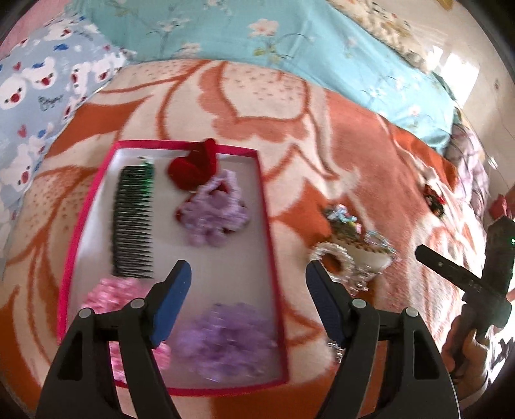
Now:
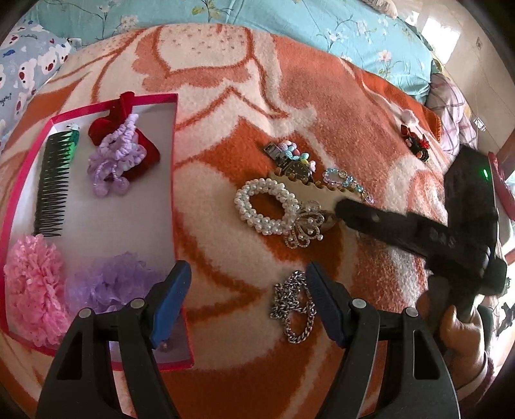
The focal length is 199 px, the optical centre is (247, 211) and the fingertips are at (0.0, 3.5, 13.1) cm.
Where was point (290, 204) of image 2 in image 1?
[347, 264]
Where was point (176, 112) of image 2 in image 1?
[258, 171]
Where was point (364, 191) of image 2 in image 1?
[394, 251]
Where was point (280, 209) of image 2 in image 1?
[339, 266]
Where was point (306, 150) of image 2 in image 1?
[353, 213]
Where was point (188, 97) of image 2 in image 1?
[259, 150]
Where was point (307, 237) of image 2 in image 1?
[356, 289]
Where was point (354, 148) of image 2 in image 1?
[388, 210]
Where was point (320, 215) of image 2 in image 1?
[367, 273]
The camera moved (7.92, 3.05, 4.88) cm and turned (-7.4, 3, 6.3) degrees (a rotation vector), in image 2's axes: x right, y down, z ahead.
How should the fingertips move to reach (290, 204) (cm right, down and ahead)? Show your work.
In image 1: (347, 264)
Lens distortion: too large to triangulate
Estimated depth ≈ 18.3 cm
Right of the camera = (x - centre x) * depth / focal length = (290 - 247) * 18.3 / 199 = 4.0 cm
Down from the camera = (y - centre y) * depth / focal length = (204 - 211) * 18.3 / 199 = -0.6 cm
From the fingertips = (right, down, depth) - fingertips = (4.0, -0.6, 18.3) - (0.0, 3.5, 13.1) = (4.0, -4.1, 5.2) cm
Between the fingers? no
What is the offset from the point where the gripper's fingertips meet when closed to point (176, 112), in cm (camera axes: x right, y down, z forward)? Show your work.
In image 1: (258, 171)
Lens distortion: too large to triangulate
Estimated depth ≈ 19.4 cm
Right of the camera ≈ -8.0 cm
Down from the camera ≈ -11.1 cm
From the fingertips = (right, down, depth) - fingertips = (-8.0, -11.1, 19.4) - (0.0, 3.5, 13.1) = (-8.0, -14.6, 6.3) cm
Between the fingers? no
